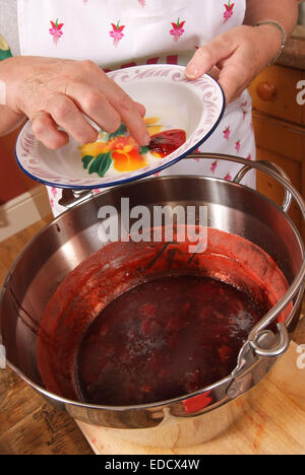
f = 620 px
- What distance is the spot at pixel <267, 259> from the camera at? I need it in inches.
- The camera sees the spot at pixel <267, 259> at a depth of 24.6 inches.
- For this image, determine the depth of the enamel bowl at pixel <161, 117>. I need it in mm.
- From where the picture was taken, the enamel bowl at pixel <161, 117> is about 693 millimeters away.
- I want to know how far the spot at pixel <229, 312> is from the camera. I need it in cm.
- From where the picture was taken, the spot at pixel <229, 312> is about 61.3 centimeters away.
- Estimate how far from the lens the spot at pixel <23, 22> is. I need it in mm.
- The estimated depth of the spot at pixel <23, 22> from the camera is 727 millimeters.
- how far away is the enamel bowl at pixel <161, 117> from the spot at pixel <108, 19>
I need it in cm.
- The straight-line distance between the spot at pixel <108, 19> and the enamel bowl at pixel <161, 117> is 13.7 centimeters.
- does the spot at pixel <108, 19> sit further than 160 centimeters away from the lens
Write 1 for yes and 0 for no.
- 0
